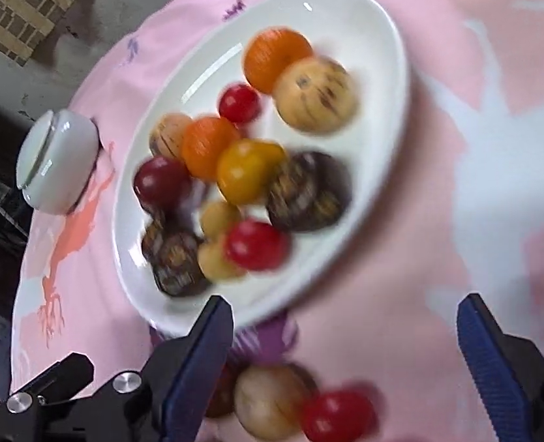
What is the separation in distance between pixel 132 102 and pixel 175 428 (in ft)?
1.415

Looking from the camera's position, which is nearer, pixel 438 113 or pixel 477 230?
pixel 477 230

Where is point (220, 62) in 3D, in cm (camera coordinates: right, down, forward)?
(-4.9, -13.5, 32.8)

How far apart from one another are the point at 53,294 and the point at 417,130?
0.459 m

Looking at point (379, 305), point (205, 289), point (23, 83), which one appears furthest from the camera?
point (23, 83)

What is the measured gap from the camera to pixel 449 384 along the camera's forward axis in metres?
0.150

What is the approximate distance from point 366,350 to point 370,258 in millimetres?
46

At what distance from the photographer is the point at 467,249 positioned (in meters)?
0.163

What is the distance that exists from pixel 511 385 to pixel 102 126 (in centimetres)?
53.2

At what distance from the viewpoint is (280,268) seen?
0.724ft

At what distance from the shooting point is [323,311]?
20.3 centimetres

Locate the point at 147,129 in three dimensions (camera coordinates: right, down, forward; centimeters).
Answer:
(-11.5, -8.0, 34.7)

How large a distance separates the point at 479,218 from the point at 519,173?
28 millimetres

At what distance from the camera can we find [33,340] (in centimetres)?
45.7

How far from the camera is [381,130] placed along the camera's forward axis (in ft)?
0.664

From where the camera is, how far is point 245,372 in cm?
19.7

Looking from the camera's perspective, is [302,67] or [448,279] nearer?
[448,279]

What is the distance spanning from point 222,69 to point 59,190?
0.280 m

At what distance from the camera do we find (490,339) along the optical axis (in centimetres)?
8.4

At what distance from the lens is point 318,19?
0.858 feet

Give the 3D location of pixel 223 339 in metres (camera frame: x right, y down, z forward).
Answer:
(-0.015, 0.034, 0.113)

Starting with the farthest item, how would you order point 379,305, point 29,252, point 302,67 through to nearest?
point 29,252 → point 302,67 → point 379,305

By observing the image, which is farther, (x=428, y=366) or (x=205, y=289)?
(x=205, y=289)
